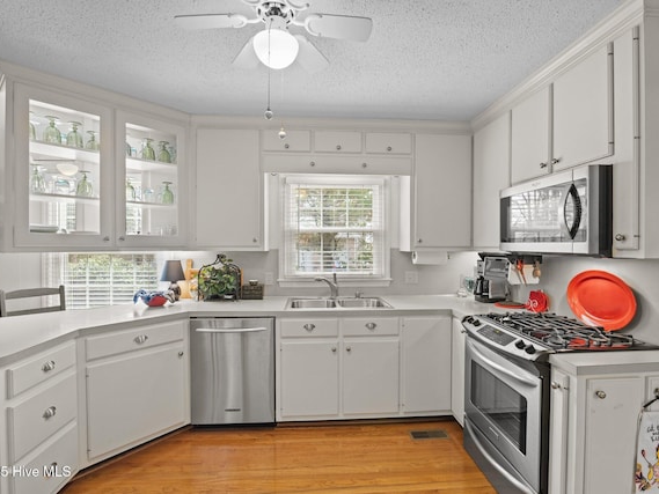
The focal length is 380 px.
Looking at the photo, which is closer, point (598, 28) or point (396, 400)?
point (598, 28)

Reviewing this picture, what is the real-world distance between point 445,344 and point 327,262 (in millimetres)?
1269

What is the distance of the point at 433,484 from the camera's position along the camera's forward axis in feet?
7.07

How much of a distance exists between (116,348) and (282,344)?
3.42 ft

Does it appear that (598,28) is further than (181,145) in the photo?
No

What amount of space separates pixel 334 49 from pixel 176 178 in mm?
1643

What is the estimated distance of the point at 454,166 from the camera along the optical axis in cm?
320

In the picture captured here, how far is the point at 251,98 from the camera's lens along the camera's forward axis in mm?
2740

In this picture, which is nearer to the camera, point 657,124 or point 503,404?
point 657,124

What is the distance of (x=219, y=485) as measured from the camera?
7.11ft

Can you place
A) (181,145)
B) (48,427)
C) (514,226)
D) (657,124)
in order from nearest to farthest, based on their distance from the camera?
(657,124), (48,427), (514,226), (181,145)

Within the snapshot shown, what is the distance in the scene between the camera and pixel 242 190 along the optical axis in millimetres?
3104

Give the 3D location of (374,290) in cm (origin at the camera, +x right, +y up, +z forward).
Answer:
(41, -40, 350)

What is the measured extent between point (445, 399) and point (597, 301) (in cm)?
125

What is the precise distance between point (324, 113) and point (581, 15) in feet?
5.74

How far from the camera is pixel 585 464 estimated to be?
62.1 inches

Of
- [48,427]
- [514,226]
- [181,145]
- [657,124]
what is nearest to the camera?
[657,124]

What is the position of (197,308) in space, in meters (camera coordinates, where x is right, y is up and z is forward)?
(-0.97, -0.45, 2.85)

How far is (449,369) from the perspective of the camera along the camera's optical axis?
283 centimetres

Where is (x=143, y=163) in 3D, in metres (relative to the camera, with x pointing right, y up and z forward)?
(-1.38, 0.62, 2.86)

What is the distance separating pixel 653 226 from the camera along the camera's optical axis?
160 centimetres

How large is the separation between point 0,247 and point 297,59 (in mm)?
1991

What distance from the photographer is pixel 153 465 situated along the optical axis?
2.36 m
